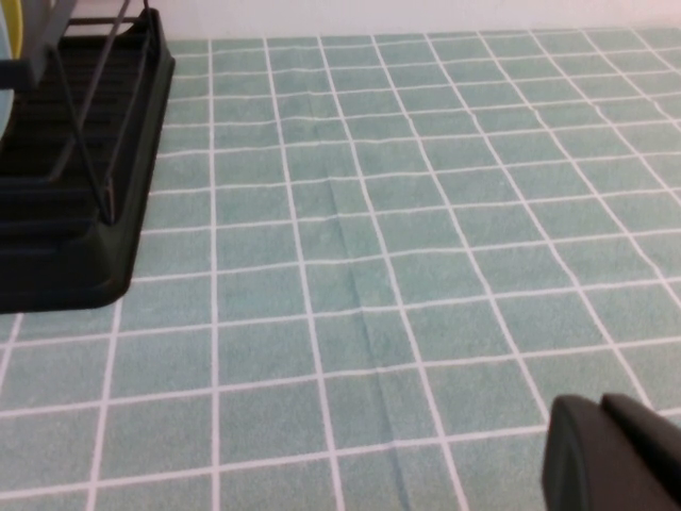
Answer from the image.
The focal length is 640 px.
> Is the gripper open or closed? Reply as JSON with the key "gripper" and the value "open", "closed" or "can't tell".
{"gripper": "can't tell"}
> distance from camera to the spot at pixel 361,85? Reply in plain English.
53.3 cm.
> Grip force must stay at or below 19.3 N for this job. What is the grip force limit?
19.3 N
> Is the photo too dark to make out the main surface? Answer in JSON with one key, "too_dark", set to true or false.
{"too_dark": false}
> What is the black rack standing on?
A pale green surface with a light grid pattern
